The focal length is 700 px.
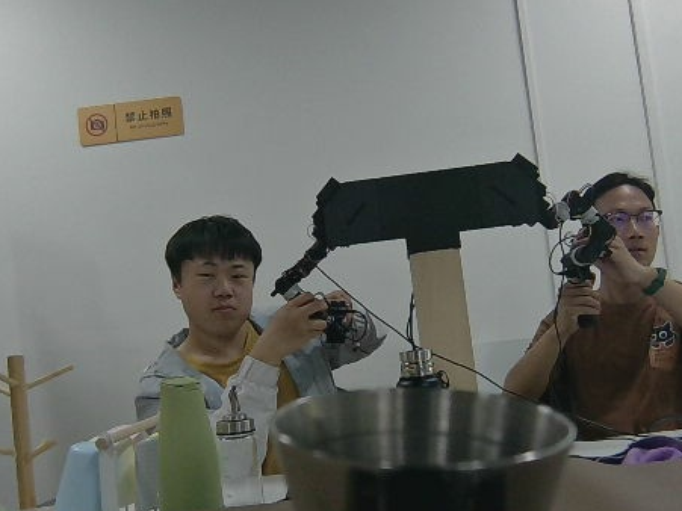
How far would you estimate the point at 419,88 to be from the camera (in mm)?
2735

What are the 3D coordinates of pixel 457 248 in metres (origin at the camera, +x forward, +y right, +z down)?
(1.319, 0.219, -0.013)

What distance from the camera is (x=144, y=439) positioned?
86.1 centimetres

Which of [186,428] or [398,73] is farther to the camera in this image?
[398,73]

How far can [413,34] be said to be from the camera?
2760mm

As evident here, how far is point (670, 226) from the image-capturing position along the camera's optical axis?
8.566 ft

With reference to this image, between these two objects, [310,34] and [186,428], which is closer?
[186,428]

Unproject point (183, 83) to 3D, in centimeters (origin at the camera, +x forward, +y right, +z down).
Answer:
(277.8, -61.1, -66.6)

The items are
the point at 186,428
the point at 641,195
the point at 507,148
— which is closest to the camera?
the point at 186,428

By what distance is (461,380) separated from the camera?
4.195 feet

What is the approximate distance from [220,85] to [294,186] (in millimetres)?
494

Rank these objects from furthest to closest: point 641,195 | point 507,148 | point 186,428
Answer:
point 507,148 > point 641,195 > point 186,428

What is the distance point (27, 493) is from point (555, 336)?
121.3cm

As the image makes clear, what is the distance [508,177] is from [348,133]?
147.3 centimetres

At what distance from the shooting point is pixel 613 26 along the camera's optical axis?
2722 mm

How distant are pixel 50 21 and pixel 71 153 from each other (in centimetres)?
54.0

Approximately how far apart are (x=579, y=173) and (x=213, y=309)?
68.57 inches

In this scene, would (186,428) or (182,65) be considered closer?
(186,428)

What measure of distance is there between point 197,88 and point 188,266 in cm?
151.9

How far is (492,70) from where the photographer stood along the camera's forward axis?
2.728 m

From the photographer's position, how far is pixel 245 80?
2.769 m

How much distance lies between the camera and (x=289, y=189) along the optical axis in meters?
2.713

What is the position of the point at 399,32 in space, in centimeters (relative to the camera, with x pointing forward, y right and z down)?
(276.3, 22.9, -86.1)
